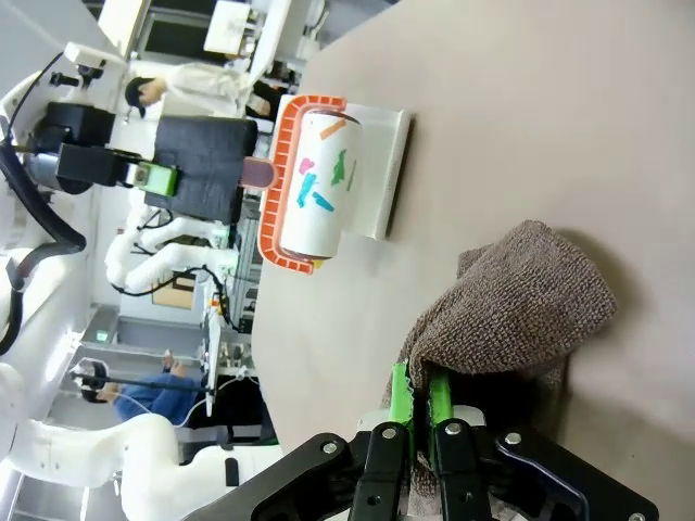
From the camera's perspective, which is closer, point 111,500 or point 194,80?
point 194,80

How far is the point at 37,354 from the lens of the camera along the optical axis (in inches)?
120.99

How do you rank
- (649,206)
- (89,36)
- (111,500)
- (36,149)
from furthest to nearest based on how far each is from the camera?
(89,36)
(111,500)
(36,149)
(649,206)

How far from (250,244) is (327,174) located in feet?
6.00

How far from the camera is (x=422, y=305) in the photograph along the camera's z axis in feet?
0.85

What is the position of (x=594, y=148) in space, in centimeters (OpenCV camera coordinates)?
(11.2, -5.5, 14.5)

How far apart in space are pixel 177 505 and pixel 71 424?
3.71 m

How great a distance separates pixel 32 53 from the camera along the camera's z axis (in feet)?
6.72

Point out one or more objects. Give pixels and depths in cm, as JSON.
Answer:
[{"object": "desk", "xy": [566, 129], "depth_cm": 16.0}]

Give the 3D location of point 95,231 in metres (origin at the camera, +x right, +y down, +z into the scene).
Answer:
(-3.433, -0.567, 4.764)

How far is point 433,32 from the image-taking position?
27.4 cm

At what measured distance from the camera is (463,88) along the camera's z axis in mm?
238

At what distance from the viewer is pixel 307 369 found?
454 mm

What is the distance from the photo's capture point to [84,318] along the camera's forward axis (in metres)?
4.69

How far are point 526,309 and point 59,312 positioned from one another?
4.89 m

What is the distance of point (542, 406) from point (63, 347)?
507.7cm

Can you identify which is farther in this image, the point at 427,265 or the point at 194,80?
the point at 194,80

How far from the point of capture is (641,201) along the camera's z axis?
0.402ft
